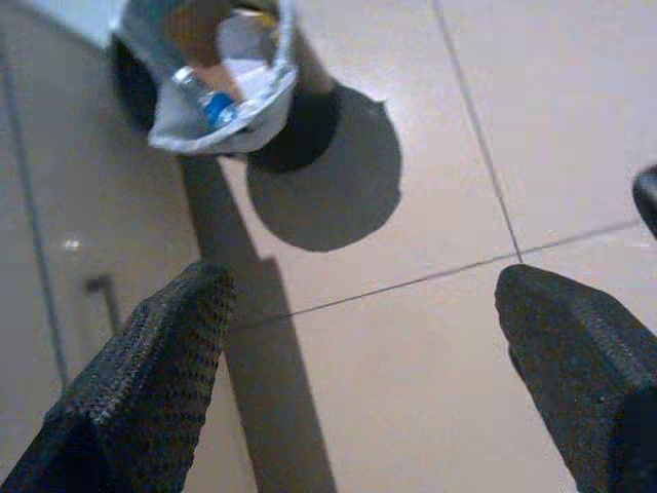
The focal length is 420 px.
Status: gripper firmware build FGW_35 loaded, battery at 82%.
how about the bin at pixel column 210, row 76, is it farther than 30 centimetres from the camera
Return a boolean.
true

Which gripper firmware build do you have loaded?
The gripper firmware build I have loaded is FGW_35.

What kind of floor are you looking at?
It is a pale floor made of large, smooth tiles.

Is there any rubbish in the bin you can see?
Yes, there is.

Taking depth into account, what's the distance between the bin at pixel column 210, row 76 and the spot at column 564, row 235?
I get 55.8 centimetres.

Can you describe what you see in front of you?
I'm looking down at a pale tiled floor with a lined waste bin near the top, holding a plastic bottle and some other rubbish. A light, glossy panel with a handle runs along the left side, and strong light casts dark shadows across the tiles. My two dark, textured gripper fingers show at the lower corners.

